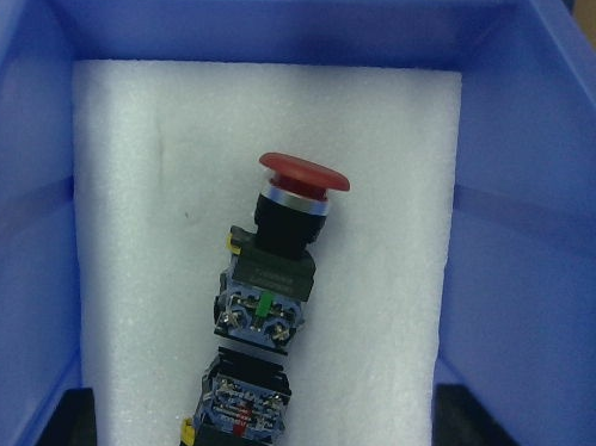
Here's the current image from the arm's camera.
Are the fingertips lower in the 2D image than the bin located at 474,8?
Yes
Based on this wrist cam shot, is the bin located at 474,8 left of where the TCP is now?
No
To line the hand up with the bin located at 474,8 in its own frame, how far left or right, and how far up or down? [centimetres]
right: 8.2; up: 12.3
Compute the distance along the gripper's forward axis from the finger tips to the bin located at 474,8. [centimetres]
5.8
